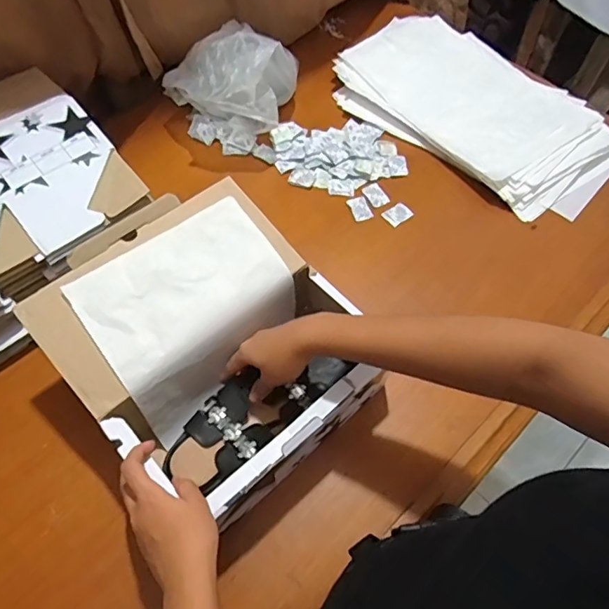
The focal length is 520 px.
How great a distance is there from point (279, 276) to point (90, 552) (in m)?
0.358

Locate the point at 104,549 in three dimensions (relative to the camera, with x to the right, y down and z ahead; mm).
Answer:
(-213, 260, 548)

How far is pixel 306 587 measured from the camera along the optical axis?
1.716 feet

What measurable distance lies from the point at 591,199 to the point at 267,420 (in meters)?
0.619

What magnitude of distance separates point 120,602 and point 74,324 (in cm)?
28.7

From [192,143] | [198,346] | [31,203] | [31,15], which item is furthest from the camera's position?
[192,143]

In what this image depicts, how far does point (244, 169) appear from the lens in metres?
0.818

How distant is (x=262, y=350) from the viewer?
0.508 m

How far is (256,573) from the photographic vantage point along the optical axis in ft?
1.743

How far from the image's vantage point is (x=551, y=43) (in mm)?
1675

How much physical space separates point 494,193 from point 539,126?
0.167 meters

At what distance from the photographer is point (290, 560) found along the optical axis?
53.5 centimetres

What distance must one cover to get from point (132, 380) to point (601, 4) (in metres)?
1.236

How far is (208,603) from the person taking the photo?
0.390m

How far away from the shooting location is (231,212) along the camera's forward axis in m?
0.603

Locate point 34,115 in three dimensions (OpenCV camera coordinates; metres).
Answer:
(-0.343, -0.239, 0.652)

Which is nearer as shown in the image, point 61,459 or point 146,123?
point 61,459

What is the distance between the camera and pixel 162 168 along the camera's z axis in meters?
0.821

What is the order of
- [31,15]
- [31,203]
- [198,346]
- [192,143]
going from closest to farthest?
[198,346] → [31,203] → [31,15] → [192,143]

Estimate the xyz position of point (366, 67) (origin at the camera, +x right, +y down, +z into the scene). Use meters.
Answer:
(0.108, -0.413, 0.896)

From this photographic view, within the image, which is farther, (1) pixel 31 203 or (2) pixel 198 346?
(1) pixel 31 203

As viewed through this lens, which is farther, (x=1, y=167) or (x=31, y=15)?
(x=31, y=15)

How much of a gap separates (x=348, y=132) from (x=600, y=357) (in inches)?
23.89
